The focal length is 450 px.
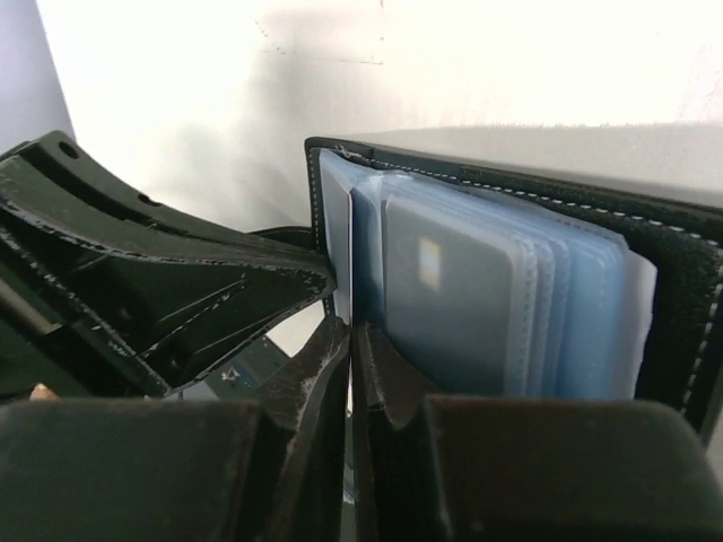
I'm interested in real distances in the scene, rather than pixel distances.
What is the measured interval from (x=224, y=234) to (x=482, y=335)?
0.114 m

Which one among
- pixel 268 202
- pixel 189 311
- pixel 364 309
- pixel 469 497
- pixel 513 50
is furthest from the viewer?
pixel 268 202

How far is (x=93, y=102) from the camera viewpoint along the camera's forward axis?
44.8 cm

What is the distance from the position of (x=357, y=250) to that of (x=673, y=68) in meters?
0.089

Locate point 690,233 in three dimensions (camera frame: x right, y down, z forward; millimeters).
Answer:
(67, -7, 88)

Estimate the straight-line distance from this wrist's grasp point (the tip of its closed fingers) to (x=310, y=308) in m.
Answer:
0.086

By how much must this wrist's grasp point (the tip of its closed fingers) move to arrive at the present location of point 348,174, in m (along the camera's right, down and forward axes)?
(-0.001, -0.049, -0.002)

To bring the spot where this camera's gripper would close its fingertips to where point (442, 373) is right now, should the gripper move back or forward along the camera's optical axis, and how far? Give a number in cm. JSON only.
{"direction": "back", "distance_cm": 2.8}

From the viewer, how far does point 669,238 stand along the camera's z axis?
0.296 ft

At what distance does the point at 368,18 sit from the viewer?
5.54 inches

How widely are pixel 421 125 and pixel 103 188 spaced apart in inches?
4.69

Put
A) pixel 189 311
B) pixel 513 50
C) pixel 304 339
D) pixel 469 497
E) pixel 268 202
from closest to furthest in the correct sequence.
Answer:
pixel 469 497 < pixel 513 50 < pixel 189 311 < pixel 268 202 < pixel 304 339

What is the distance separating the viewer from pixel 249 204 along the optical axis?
0.247 metres

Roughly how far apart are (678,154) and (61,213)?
6.60 inches

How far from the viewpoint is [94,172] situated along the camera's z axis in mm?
167

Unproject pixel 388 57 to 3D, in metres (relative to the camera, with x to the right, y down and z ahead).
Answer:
(0.009, -0.067, 0.139)

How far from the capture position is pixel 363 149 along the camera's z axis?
156mm

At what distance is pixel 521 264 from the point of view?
3.64 inches

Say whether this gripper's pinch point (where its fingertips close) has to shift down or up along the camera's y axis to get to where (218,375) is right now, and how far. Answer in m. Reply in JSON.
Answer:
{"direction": "down", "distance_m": 0.077}

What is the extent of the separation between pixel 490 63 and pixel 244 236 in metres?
0.112

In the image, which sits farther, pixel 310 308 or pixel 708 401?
pixel 310 308

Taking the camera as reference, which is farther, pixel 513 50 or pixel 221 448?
pixel 513 50

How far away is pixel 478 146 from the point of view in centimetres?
12.5

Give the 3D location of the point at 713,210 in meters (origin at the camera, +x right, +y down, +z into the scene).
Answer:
(0.069, -0.011, 0.086)

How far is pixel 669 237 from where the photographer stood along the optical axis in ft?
0.296

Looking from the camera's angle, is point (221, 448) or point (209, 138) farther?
point (209, 138)

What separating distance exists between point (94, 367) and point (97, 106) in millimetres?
381
